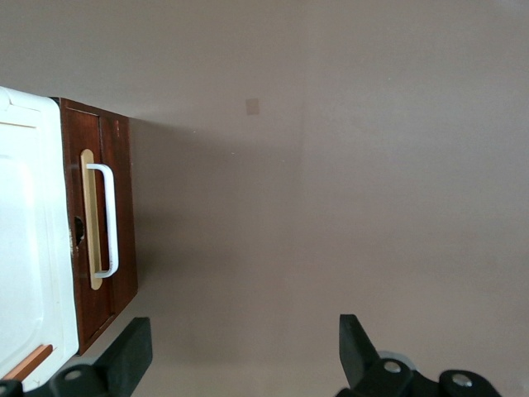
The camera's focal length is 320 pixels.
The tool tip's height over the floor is 18.1 inches.
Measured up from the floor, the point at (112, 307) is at 4.3 inches.
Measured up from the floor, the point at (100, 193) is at 5.5 inches.
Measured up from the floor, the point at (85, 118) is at 5.5 inches.
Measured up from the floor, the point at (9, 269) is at 11.9 inches.
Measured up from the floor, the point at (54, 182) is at 8.7 inches.
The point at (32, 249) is 10.6 inches above the floor.
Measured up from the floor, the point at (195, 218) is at 0.0 inches.
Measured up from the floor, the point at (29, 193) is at 10.3 inches.
